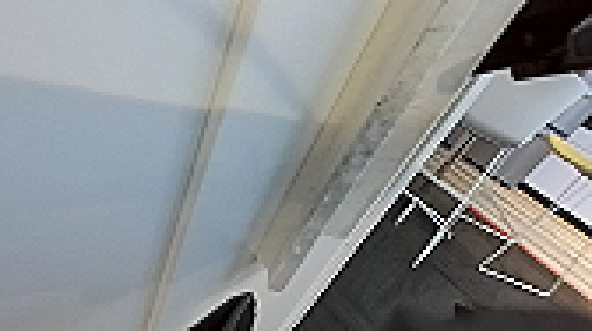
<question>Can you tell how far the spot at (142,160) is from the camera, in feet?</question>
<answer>0.3 ft</answer>
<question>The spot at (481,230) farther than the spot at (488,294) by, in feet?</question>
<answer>1.8 ft</answer>
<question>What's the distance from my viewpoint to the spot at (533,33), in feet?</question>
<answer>0.6 ft</answer>
